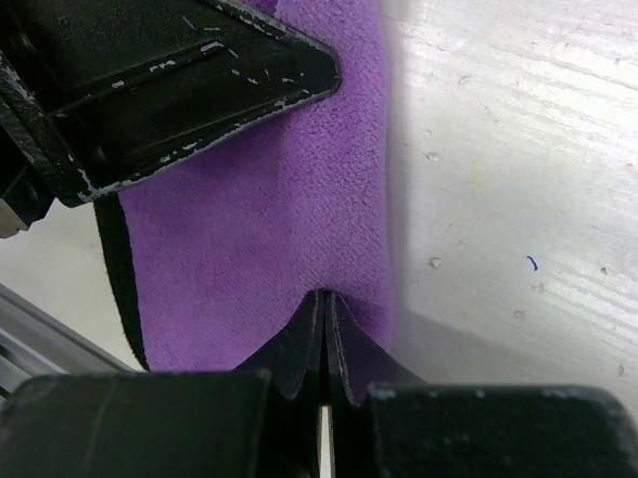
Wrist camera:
point 564,91 camera depth: 12.2 centimeters
shallower of point 498,77 and point 62,218: Point 498,77
point 355,47 depth estimate: 13.5 centimeters
3D distance between point 498,77 and point 62,218: 21.1 centimeters
further back: point 126,4 or point 81,453: Point 126,4
sensor-to-point 200,149 distance: 12.3 centimeters
real distance point 81,453 to point 564,91: 14.0 centimeters
